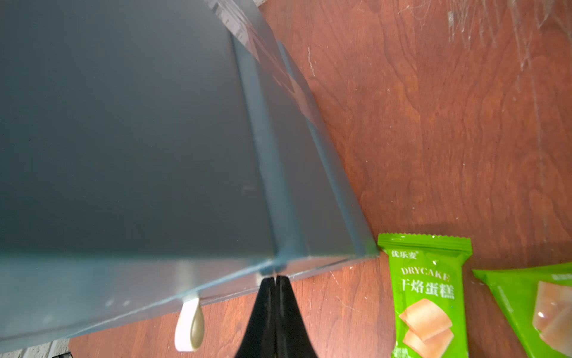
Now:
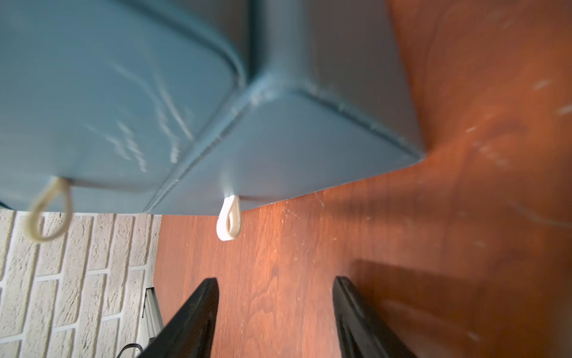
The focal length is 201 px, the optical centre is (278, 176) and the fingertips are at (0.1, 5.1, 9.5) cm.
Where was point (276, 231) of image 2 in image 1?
[241, 300]
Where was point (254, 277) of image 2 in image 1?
[222, 332]
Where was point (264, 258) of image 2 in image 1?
[230, 317]
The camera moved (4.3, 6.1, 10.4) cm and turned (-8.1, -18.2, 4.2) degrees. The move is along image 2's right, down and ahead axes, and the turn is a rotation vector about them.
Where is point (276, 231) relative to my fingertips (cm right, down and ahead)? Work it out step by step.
In image 1: (241, 300)
Lens distortion: small
Without the rotation = (241, 300) rotated by (8.1, 18.2, -4.2) degrees = (313, 263)
Parallax in x = 313 − 276 = 37 px
Pixels from centre = 313 − 278 = 35 px
Depth = (focal length × move right − pixels from centre × move ahead) ÷ parallax = (201 × 4.3 − 35 × 10.4) ÷ 37 = (864.3 − 364) ÷ 37 = 500.3 ÷ 37 = 13.5 cm
Right of the camera ≈ -0.1 cm
Down from the camera ≈ 3.5 cm
From the fingertips = (right, down, depth) − fingertips = (-0.1, 3.5, 13.5) − (0.1, 5.1, 9.5) = (-0.2, -1.6, 4.0) cm
If I closed now, would that point be between the fingertips? no
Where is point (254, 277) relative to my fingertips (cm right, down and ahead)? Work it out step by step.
In image 1: (222, 332)
Lens distortion: small
Without the rotation = (222, 332) rotated by (8.1, 18.2, -4.2) degrees = (298, 288)
Parallax in x = 298 − 254 = 44 px
Pixels from centre = 298 − 278 = 20 px
Depth = (focal length × move right − pixels from centre × move ahead) ÷ parallax = (201 × 4.3 − 20 × 10.4) ÷ 44 = (864.3 − 208) ÷ 44 = 656.3 ÷ 44 = 14.9 cm
Right of the camera ≈ -1.7 cm
Down from the camera ≈ 7.0 cm
From the fingertips = (right, down, depth) − fingertips = (-1.7, 7.0, 14.9) − (0.1, 5.1, 9.5) = (-1.8, 1.9, 5.4) cm
If I closed now, would that point be between the fingertips? no
